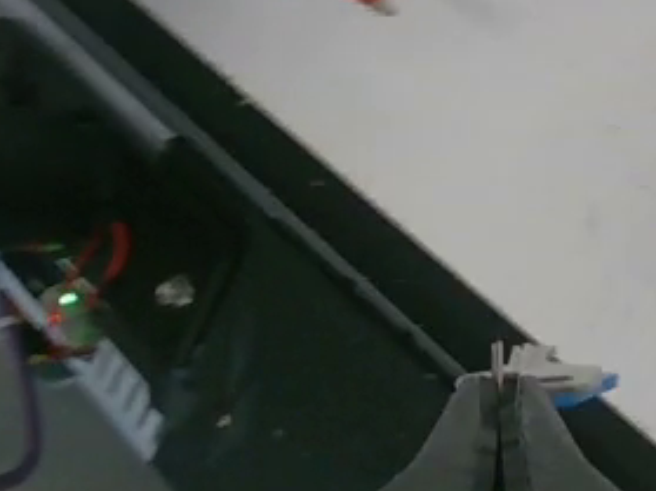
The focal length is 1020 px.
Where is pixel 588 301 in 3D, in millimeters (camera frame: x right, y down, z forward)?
(84, 18, 317)

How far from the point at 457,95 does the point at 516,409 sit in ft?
0.791

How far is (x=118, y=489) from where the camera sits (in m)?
0.476

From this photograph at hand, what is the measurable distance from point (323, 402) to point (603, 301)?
0.127 metres

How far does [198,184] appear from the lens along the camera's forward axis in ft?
1.450

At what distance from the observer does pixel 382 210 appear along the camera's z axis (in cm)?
37.4

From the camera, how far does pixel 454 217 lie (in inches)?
13.85

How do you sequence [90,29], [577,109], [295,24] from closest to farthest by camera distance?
[577,109]
[295,24]
[90,29]

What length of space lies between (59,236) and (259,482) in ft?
0.475

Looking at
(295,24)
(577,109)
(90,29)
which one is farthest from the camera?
(90,29)

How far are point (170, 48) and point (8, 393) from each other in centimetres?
19.6

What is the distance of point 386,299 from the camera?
14.88 inches

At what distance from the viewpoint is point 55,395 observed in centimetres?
50.5

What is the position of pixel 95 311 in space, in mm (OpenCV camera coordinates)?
(-101, 30, 480)

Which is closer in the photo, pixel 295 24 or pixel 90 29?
pixel 295 24

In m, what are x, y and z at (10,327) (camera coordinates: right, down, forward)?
(-0.150, 0.041, 0.527)

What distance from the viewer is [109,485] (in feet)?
1.574

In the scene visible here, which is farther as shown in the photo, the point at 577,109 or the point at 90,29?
the point at 90,29

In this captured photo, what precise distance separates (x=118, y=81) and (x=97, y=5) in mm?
38

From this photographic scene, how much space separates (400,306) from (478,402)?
24.8 cm

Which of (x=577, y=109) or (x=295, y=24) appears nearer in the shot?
(x=577, y=109)

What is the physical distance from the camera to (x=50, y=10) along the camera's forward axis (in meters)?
0.505

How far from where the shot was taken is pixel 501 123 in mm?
339
